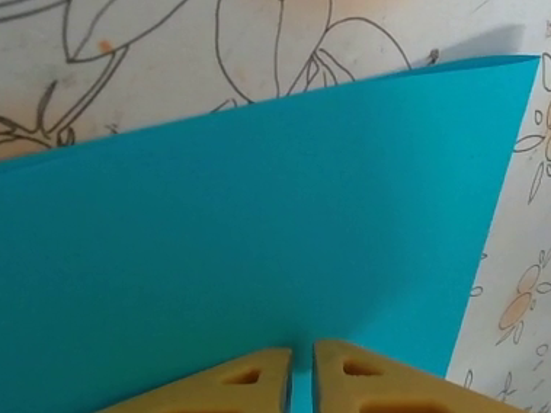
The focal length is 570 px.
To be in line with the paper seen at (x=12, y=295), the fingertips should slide 29 mm left.
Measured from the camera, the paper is 57 mm away.
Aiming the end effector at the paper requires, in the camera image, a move up.
